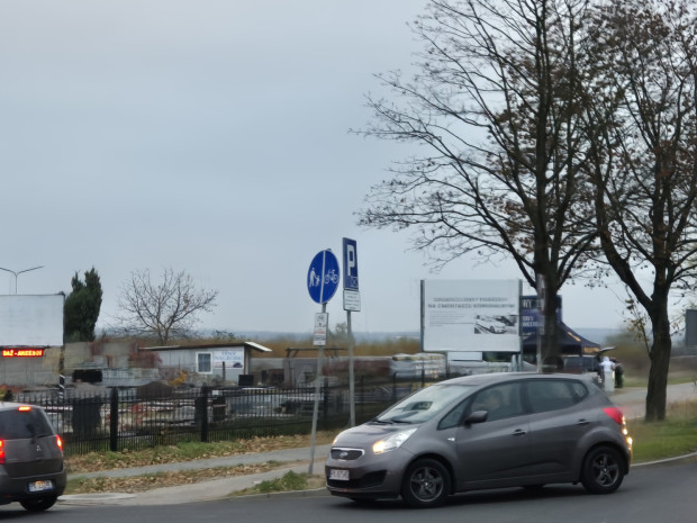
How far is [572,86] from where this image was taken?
2534cm

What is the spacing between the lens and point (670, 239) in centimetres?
3067

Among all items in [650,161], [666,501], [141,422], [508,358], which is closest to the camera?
[666,501]

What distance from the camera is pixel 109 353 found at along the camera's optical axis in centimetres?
6969

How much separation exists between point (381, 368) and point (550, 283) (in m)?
20.7

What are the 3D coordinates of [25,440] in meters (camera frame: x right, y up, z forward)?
(-4.10, -2.27, 15.64)

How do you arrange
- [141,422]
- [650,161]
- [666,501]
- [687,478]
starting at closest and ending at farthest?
[666,501], [687,478], [141,422], [650,161]

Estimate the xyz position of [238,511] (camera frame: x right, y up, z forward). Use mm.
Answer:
(-1345, -3063, 15157)

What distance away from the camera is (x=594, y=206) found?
92.1ft

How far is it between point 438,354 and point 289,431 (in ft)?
109

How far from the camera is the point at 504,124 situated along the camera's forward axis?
2623 cm

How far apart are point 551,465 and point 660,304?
1704 cm

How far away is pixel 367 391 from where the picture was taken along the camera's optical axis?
33526 millimetres

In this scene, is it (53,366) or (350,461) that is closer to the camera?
(350,461)

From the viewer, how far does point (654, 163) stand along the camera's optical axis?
29.6m

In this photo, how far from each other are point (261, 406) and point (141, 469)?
6.82 metres

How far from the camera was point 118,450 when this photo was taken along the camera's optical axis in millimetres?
24100

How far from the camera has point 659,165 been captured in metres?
29.2

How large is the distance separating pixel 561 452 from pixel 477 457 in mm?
1168

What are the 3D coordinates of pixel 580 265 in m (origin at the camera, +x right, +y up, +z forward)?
(5.54, -0.11, 29.51)

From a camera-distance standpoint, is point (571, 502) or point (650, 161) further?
point (650, 161)

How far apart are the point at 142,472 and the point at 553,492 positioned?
25.9 feet

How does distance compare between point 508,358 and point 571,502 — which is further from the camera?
point 508,358
